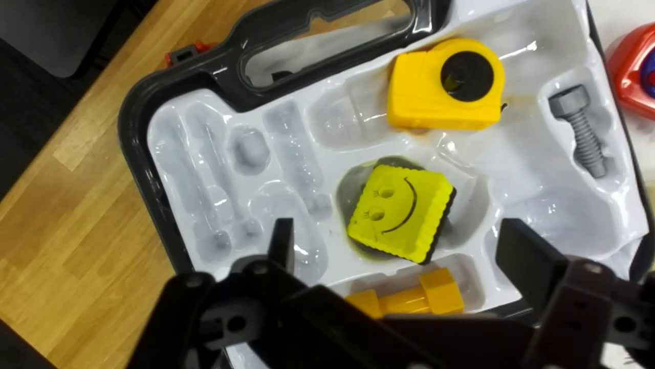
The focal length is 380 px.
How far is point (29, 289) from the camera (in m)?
0.42
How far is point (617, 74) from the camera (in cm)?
23.2
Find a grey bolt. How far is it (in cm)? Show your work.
Position in the image: (569, 103)
Opposite edges: (565, 90), (598, 177)
Apparent size = √((598 - 565)² + (177 - 90)²) = 93 px
Real size ≈ 5.3 cm
Distance from the camera = focal length × real size / apparent size = 380 × 5.3 / 93 = 21.7 cm
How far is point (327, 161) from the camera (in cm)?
21.8
